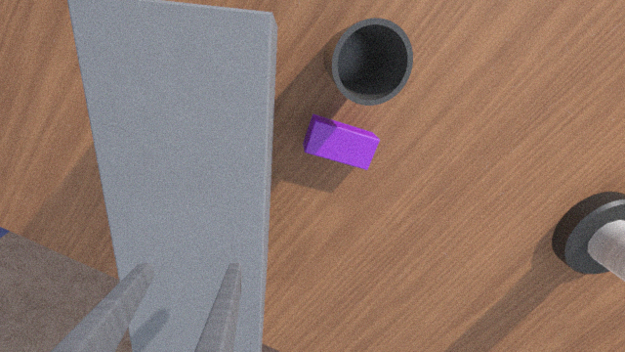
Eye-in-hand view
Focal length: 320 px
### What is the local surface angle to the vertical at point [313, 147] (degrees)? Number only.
89

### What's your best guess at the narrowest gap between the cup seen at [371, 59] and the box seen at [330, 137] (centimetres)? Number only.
2.8

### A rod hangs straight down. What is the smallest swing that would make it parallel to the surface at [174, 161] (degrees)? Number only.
90

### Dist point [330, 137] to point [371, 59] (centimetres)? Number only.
6.7

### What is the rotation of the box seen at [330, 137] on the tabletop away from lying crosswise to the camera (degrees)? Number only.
18

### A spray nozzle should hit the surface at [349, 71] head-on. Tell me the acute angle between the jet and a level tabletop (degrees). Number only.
90

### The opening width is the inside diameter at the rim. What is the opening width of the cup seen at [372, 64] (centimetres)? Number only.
4.1

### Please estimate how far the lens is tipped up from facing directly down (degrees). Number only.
24

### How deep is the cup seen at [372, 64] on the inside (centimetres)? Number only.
6.4

